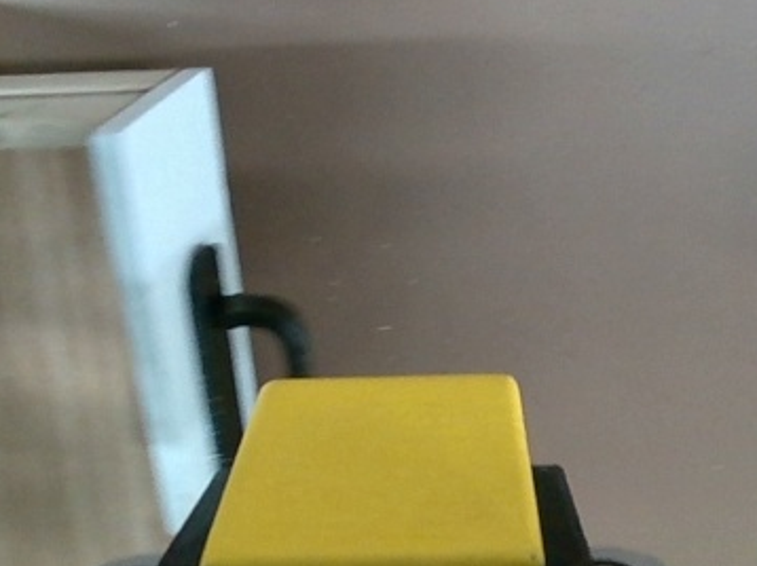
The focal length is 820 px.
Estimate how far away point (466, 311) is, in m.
0.450
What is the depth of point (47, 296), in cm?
26.7
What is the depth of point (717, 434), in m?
0.462
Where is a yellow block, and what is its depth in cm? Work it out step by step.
Location: (375, 562)
Endpoints: (208, 542), (540, 542)
Apparent span = 540 - 208 = 332 px
True span ≈ 4.6 cm
Distance from the camera = focal length · true span / apparent span = 820 · 4.6 / 332 = 11.4 cm
